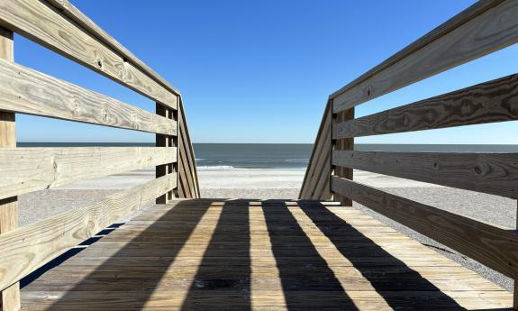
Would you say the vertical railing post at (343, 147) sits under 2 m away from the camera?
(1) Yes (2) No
2
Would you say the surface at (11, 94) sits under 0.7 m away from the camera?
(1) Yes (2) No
2
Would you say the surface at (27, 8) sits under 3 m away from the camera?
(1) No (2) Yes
2
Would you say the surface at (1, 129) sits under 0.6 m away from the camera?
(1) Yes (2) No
2
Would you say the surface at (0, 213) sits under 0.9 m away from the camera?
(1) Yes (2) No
2
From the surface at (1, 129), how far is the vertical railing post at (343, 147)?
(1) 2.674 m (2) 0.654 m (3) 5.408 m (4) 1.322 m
1
